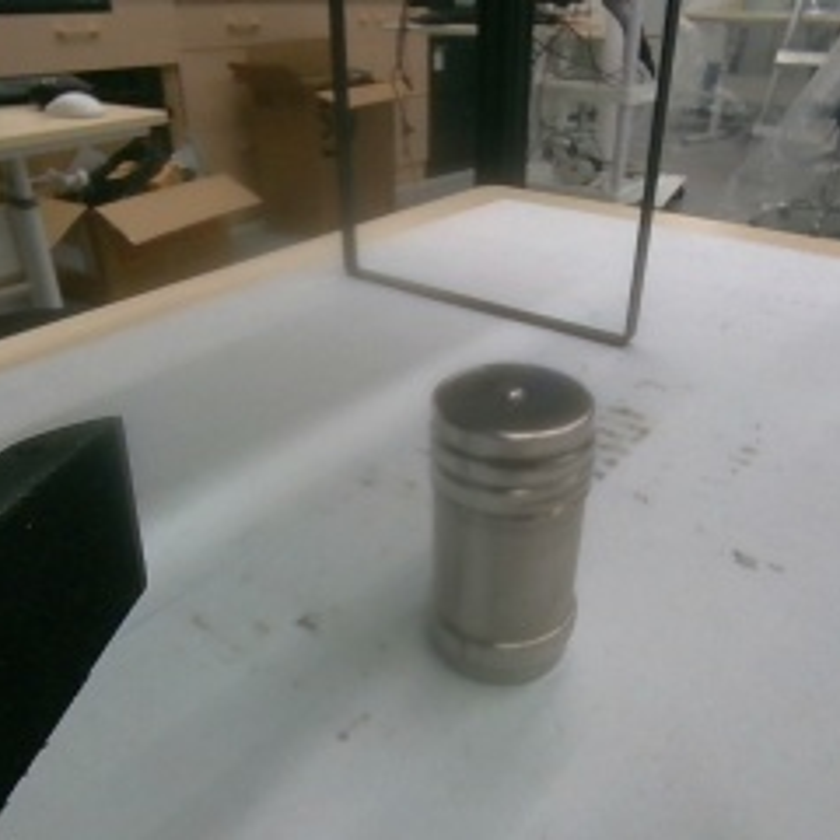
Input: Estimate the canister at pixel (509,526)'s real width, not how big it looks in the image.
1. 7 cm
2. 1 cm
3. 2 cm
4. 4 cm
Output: 4
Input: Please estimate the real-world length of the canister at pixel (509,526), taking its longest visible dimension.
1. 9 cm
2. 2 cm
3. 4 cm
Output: 1
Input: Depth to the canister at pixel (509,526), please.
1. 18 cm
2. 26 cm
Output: 1
